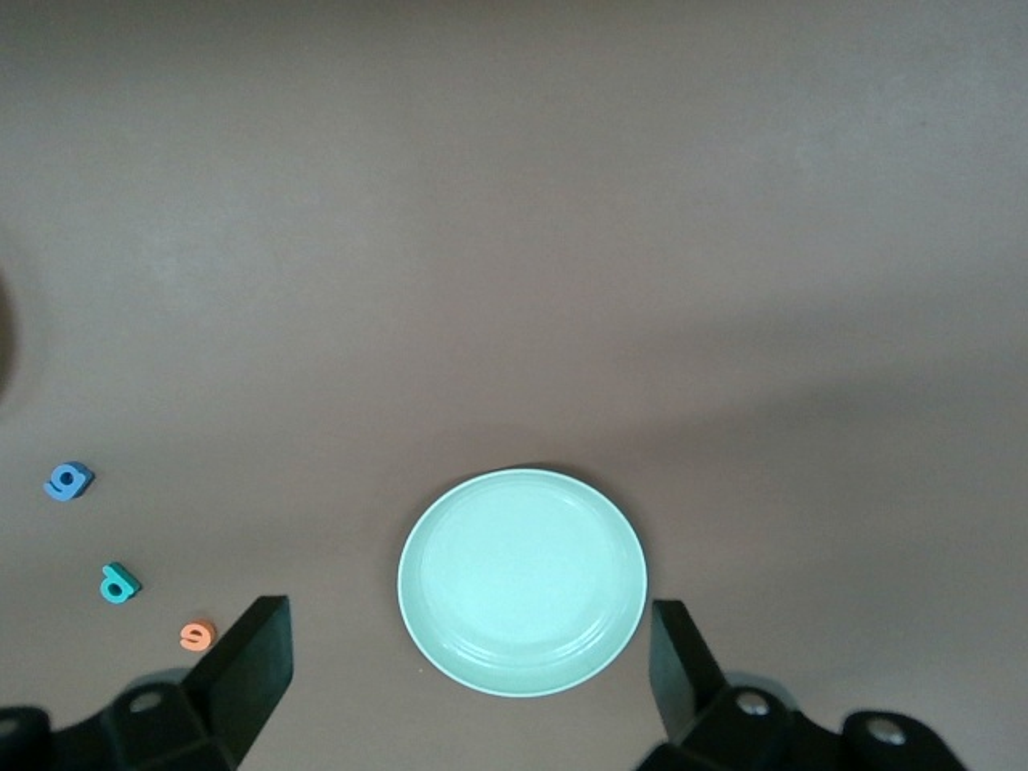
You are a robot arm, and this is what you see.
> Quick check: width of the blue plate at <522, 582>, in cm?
approx. 19.7 cm
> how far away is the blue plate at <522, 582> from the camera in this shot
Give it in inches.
approx. 20.3 in
